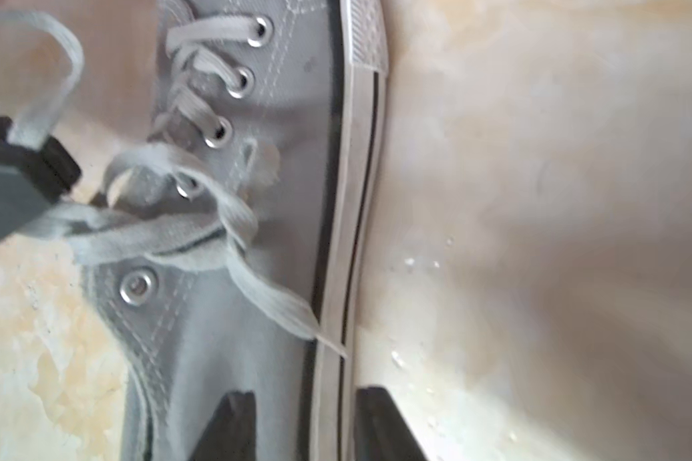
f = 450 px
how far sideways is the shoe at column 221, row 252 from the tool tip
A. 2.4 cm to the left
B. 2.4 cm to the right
A
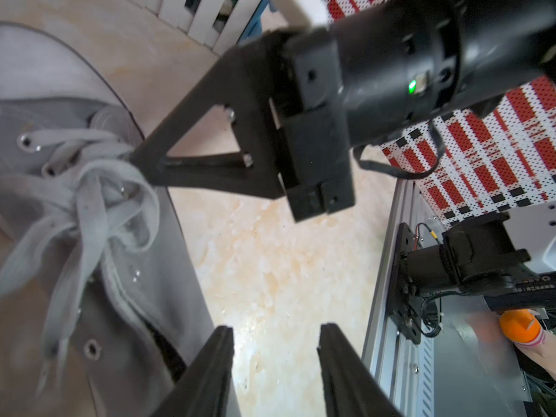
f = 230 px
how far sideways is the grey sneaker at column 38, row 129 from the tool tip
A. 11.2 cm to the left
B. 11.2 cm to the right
A
